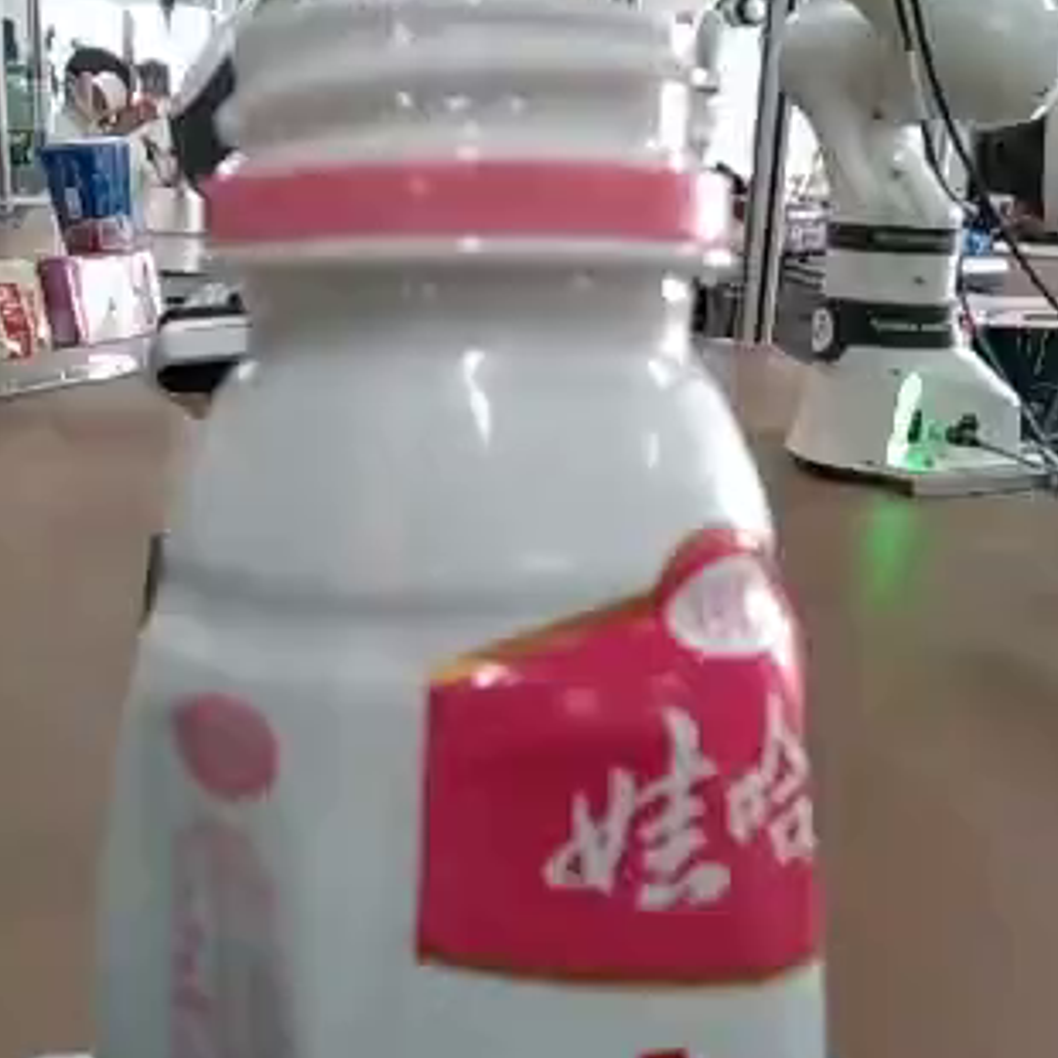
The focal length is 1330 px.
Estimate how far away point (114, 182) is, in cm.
131.7
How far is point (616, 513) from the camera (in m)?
0.088
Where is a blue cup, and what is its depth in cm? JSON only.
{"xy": [93, 172], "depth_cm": 130.3}
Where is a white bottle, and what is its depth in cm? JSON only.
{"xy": [465, 981], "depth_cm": 8.4}
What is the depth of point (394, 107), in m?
0.091
